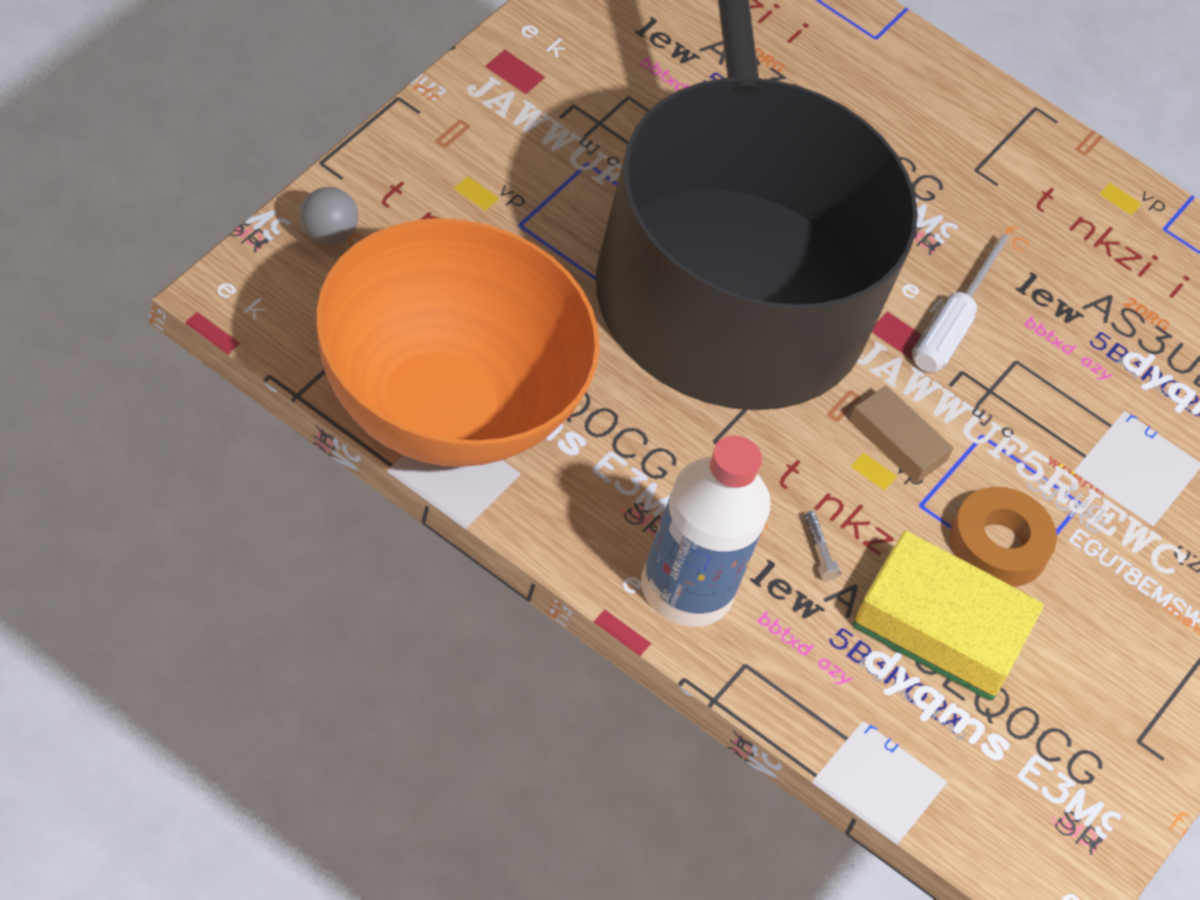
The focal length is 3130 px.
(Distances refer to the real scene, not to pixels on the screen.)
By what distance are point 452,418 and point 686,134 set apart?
0.27m

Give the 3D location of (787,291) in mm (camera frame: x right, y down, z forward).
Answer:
(130, -110, 2171)

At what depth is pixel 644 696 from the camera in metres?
2.68

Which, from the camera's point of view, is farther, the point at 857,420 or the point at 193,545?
the point at 193,545

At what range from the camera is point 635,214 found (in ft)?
6.68

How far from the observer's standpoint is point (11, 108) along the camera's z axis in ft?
9.61

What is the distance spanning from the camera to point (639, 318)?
2.08 meters

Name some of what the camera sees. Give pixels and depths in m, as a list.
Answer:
- pot (754, 231): 2.198 m
- bowl (455, 340): 2.086 m

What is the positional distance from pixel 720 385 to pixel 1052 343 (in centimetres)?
26.2

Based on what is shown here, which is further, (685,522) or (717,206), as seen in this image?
(717,206)

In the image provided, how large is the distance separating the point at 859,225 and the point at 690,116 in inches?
5.62

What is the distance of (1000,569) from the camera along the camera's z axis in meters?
2.05

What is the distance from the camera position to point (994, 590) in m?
2.02

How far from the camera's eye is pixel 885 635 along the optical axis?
2.01m

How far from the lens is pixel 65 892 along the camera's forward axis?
8.099 feet

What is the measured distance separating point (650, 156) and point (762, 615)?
342 millimetres

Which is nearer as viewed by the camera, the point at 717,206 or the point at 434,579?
the point at 717,206

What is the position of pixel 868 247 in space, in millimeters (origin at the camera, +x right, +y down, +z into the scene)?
(186, -140, 2169)
